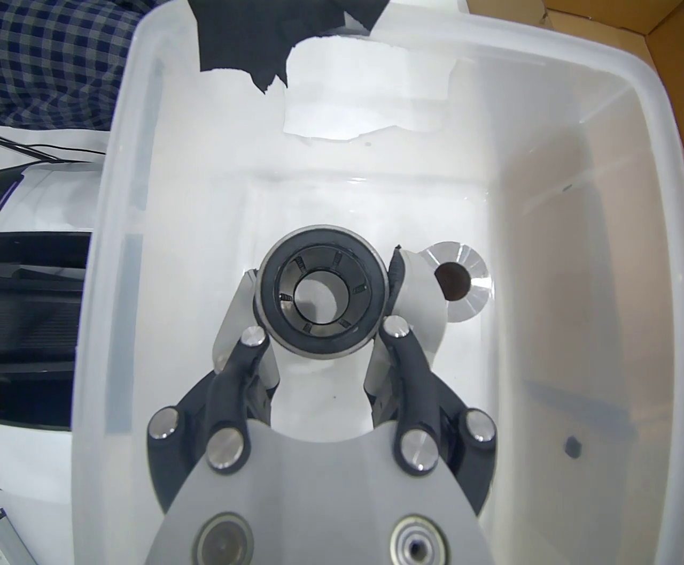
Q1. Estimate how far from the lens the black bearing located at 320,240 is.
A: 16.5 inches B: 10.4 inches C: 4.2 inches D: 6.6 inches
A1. C

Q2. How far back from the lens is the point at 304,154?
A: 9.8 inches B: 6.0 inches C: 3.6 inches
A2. B

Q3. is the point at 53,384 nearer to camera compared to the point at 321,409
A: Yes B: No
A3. B

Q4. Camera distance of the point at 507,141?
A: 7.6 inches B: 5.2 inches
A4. B

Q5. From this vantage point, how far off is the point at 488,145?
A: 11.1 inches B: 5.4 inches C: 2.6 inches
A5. B

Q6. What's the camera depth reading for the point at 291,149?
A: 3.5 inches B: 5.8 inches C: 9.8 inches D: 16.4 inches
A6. B

